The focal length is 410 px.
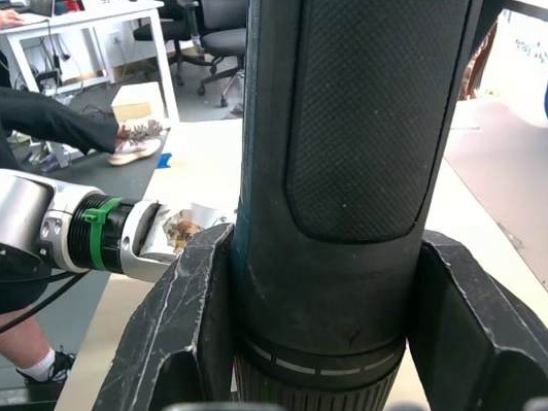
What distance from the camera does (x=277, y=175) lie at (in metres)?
0.062

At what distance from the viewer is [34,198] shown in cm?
29.7

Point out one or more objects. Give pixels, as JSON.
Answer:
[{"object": "seated person", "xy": [19, 120]}]

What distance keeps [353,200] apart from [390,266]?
0.62 inches

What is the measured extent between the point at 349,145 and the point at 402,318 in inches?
1.54

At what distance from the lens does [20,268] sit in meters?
0.296

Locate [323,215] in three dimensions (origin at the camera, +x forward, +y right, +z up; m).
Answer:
(0.062, 0.008, -0.001)

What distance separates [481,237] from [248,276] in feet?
1.286

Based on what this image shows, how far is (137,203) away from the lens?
0.298 m

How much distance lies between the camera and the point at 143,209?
289mm

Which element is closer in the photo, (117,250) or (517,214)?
(117,250)

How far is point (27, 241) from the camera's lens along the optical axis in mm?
290

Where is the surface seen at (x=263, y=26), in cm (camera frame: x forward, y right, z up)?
(5.7, -0.2, 2.6)

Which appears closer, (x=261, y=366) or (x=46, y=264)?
(x=261, y=366)

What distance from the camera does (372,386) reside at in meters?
0.080

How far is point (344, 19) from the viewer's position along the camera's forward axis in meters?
0.052

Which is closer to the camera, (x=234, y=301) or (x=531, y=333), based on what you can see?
(x=531, y=333)

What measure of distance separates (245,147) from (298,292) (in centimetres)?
2.6
